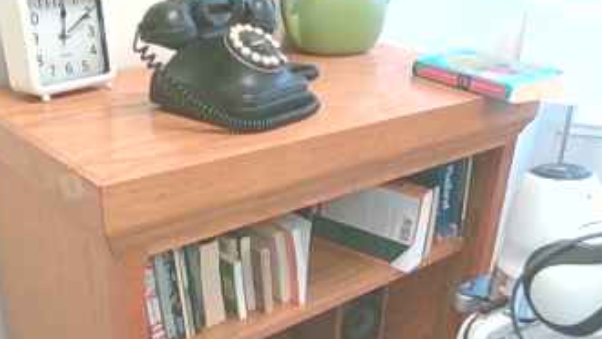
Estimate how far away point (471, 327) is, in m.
0.85
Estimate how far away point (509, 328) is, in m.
0.88
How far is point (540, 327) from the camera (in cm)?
93.3
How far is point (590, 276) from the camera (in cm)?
69.8
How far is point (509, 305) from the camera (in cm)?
86.6
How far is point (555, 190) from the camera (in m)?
0.79
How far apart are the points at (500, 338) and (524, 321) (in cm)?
3.5
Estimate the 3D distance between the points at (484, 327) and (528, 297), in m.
0.11
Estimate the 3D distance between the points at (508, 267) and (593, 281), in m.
0.16
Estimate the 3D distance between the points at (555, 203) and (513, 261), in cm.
8.8
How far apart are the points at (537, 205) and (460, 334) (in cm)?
17.5
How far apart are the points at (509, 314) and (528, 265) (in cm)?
13.4
